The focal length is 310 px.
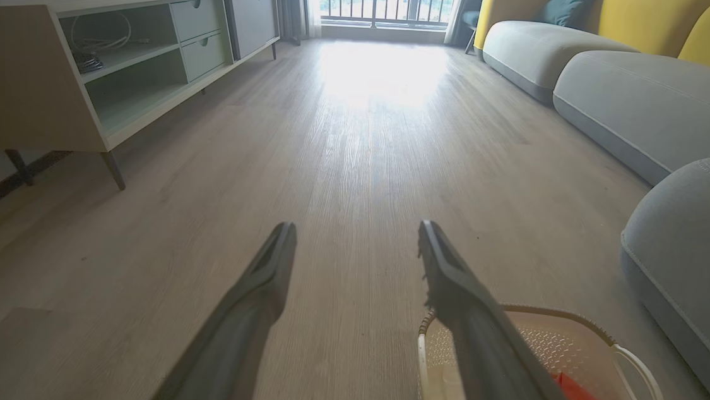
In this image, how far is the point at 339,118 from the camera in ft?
4.97

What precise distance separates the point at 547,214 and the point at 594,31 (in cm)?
188.1

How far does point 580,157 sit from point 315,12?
2951mm

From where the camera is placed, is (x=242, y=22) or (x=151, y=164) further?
(x=242, y=22)

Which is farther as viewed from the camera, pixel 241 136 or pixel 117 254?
pixel 241 136

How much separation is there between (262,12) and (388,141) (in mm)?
1418

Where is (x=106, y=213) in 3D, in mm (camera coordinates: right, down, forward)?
(-721, 39, 902)

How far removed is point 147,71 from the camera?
1245 mm

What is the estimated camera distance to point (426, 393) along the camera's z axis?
0.37 meters

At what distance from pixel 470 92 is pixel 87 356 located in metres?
2.07

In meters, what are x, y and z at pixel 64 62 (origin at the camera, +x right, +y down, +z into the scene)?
(-0.700, -0.329, 0.724)

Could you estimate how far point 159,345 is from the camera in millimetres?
588

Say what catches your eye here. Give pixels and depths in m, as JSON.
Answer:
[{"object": "basket", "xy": [596, 353], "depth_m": 0.445}, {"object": "long low TV cabinet", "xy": [90, 63], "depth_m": 0.878}]

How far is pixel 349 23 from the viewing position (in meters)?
3.37

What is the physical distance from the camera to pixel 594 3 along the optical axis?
1953mm

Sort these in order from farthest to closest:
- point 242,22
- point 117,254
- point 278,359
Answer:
point 242,22 > point 117,254 > point 278,359

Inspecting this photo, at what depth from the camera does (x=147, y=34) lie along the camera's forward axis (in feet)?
3.79

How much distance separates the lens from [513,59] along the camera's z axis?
6.531 feet
